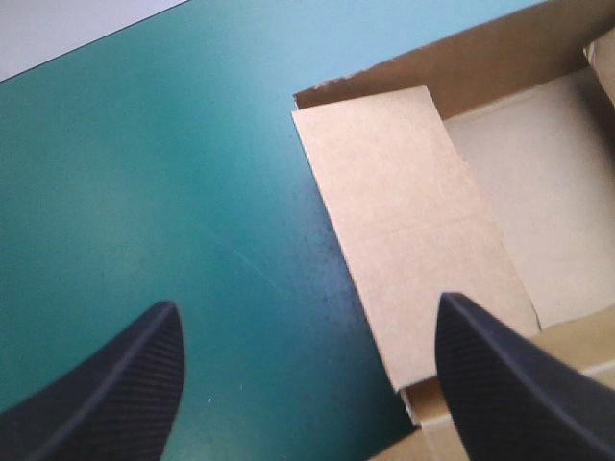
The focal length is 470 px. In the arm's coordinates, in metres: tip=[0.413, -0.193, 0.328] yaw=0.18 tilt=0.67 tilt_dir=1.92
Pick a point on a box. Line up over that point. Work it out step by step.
Box: at (501, 211)
Where the gripper would land: (353, 343)
Offset right in the image ≈ 0.115 m
Offset up in the image ≈ 0.092 m
Image right, in the arm's axes = (cos(yaw), sin(yaw)) = (cos(0.18), sin(0.18)) = (0.984, 0.179)
Image up, in the arm's axes = (-sin(yaw), cos(yaw)) = (-0.179, 0.984)
Move = offset right · image right + offset up · image up = 0.115 · (0.984, 0.179) + 0.092 · (-0.179, 0.984) = (0.097, 0.111) m
Goal = tip + move = (0.413, -0.193) + (0.097, 0.111) = (0.510, -0.082) m
Length of the move = √(0.097² + 0.111²) = 0.147 m
Lined up before the move (within 0.02 m)? 0.147 ≥ 0.02, so no
